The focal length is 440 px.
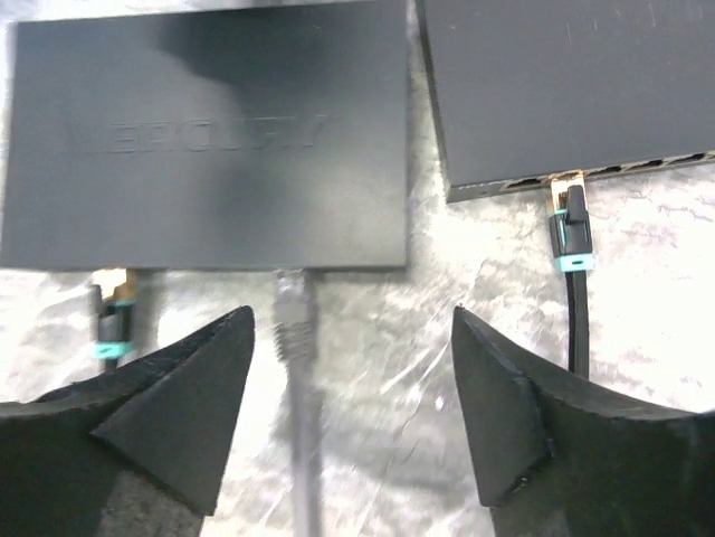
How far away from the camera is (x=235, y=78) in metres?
0.164

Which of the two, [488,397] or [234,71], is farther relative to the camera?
[234,71]

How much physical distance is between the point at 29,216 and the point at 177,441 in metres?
0.129

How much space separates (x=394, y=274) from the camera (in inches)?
6.95

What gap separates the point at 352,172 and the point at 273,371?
8.6 centimetres

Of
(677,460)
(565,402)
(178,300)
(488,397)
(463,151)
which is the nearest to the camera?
(677,460)

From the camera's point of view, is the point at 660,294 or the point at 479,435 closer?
the point at 479,435

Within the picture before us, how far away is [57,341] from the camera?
0.189 meters

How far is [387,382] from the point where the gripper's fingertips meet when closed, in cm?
3.9

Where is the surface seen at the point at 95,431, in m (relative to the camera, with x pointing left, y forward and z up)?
(0.041, 0.065, -0.025)

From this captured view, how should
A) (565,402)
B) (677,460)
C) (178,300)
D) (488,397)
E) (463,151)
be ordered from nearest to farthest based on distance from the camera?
(677,460)
(565,402)
(488,397)
(463,151)
(178,300)

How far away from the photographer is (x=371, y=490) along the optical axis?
0.560 feet

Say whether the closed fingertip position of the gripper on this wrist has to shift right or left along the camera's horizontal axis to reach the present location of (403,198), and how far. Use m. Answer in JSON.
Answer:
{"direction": "right", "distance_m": 0.019}

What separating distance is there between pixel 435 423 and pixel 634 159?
0.388ft

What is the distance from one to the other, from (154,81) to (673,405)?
231mm

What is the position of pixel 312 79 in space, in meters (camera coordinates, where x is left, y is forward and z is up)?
(0.020, 0.161, 0.068)

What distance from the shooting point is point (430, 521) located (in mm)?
167

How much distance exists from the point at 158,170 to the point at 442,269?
0.115 meters

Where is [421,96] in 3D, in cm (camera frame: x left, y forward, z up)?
(-2.3, 18.1, 7.0)

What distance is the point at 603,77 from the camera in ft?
0.493

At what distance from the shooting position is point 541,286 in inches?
6.72

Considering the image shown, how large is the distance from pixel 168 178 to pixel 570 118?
146 millimetres

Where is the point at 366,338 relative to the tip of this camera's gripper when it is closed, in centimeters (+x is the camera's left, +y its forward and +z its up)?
(-0.6, 2.6, -1.0)

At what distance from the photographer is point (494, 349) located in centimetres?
10.5

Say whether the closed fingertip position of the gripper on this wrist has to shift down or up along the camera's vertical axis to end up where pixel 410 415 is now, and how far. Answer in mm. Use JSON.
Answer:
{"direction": "down", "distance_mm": 40}

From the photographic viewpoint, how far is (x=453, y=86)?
15.5cm

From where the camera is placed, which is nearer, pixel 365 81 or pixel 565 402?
pixel 565 402
